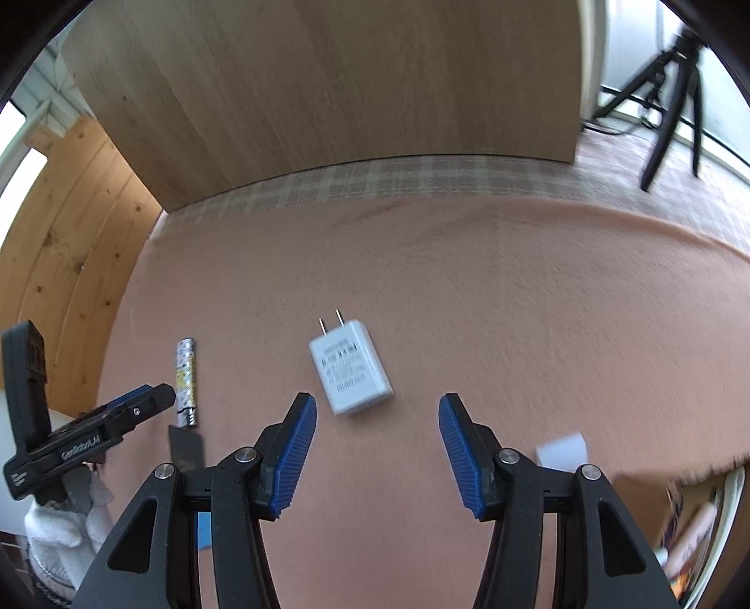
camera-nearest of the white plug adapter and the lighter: The white plug adapter
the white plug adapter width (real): 34 mm
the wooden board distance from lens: 175 mm
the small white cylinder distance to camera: 115 mm
